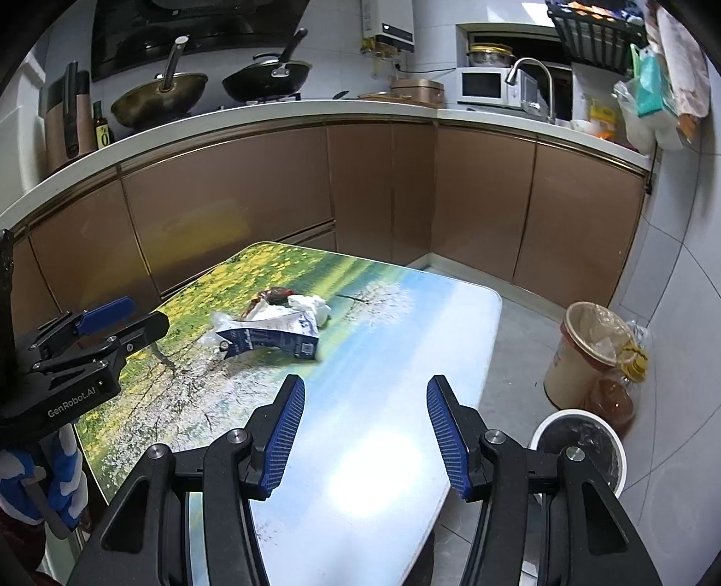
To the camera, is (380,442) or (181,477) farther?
(380,442)

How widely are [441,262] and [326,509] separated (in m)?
1.33

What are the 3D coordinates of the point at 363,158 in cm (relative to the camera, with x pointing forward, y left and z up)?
(88.4, -0.9, 45.4)

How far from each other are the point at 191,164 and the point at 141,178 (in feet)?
0.41

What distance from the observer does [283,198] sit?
0.74m

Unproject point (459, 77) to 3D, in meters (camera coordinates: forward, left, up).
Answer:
(1.285, -0.588, 1.327)

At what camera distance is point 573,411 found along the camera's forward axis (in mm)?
433

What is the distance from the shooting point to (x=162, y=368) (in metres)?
0.34

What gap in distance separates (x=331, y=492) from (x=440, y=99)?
184.8 cm

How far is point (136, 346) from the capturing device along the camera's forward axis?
0.14 meters

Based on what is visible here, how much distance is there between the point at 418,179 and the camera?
3.734 feet

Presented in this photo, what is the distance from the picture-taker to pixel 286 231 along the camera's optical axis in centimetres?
79.1

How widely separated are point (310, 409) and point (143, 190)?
57.2cm

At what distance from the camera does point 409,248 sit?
4.205 ft

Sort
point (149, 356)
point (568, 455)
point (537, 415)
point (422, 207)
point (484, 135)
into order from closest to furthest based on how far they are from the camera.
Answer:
point (568, 455)
point (149, 356)
point (537, 415)
point (484, 135)
point (422, 207)

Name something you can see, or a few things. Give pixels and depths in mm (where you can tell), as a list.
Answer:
- flattened blue-and-white carton [272,339]: 339 mm
- table [420,327]: 396 mm
- white trash bin [580,441]
- tan bucket [590,355]: 551 mm
- oil bottle [613,394]
- dark red wrapper [272,296]: 452 mm

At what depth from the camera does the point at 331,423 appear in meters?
0.28

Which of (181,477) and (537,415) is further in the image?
(537,415)
